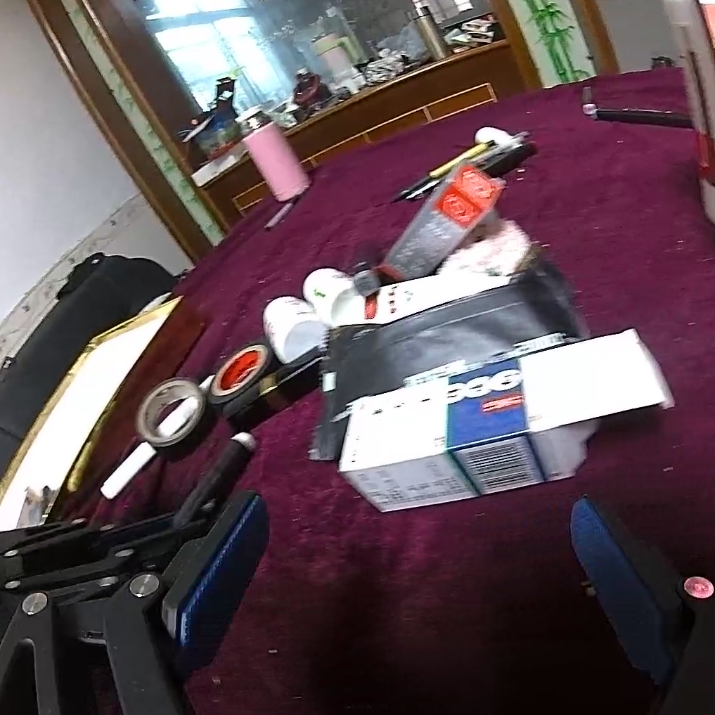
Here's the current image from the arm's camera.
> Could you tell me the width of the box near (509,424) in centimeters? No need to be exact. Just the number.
5
